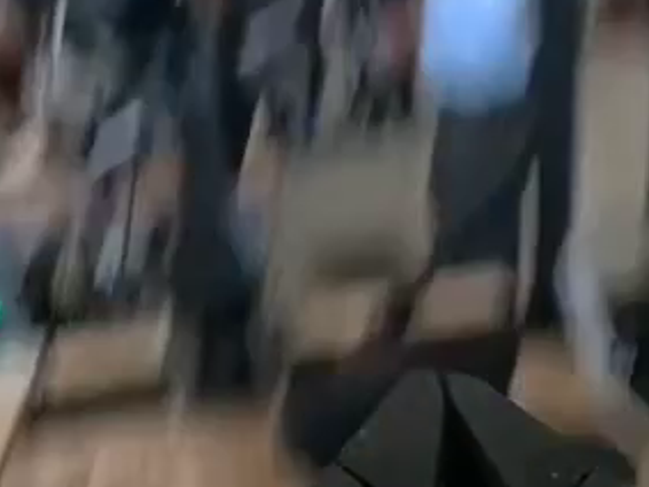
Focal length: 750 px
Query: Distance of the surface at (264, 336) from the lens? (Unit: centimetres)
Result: around 76.0 centimetres
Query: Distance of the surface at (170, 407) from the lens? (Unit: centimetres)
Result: around 73.4 centimetres
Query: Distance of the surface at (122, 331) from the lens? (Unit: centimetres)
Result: around 86.7 centimetres
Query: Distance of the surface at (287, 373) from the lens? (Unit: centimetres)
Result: around 74.8 centimetres
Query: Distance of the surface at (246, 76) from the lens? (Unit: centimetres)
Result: around 56.7 centimetres
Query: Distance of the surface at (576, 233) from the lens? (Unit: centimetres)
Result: around 78.3 centimetres
